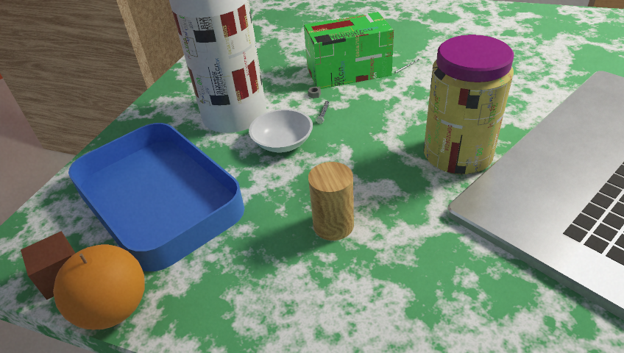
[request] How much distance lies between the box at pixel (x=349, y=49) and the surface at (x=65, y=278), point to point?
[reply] 44.4 cm.
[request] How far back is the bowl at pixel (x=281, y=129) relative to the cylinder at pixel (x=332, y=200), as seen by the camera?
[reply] 17.3 cm.
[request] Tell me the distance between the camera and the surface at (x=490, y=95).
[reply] 45.6 cm.
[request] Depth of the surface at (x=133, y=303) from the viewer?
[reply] 40.2 cm.
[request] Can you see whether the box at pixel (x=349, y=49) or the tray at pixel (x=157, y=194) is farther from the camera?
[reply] The box.
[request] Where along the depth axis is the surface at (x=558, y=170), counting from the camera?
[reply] 50.8 cm.
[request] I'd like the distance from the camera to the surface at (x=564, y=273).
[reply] 41.4 cm.
